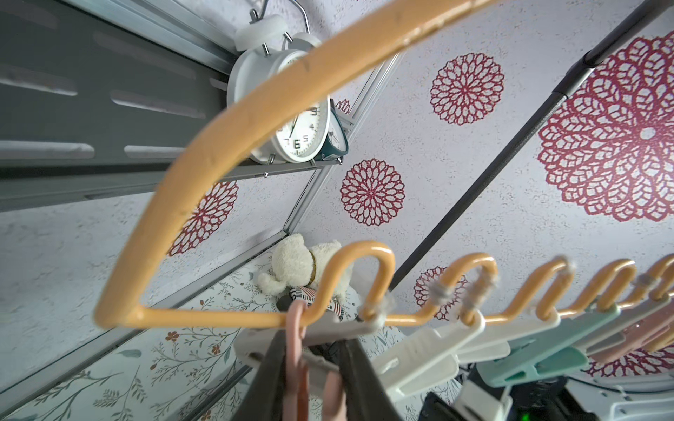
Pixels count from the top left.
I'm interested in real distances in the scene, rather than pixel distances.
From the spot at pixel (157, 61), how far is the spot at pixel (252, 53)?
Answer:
9 cm
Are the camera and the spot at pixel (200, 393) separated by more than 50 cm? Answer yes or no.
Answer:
No
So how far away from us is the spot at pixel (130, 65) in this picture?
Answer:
17 cm
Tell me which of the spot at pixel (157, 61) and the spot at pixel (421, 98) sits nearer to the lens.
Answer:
The spot at pixel (157, 61)
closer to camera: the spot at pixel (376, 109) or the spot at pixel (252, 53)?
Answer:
The spot at pixel (252, 53)
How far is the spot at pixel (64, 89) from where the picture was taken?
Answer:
13 cm
